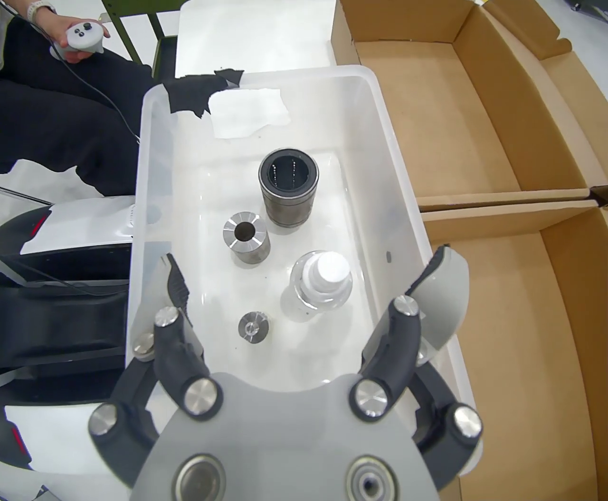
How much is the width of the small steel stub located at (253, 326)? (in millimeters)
25 mm
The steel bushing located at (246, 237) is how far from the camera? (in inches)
8.2 in
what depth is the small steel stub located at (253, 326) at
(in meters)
0.181 m
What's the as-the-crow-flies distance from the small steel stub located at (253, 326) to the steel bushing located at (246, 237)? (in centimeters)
7.8 cm
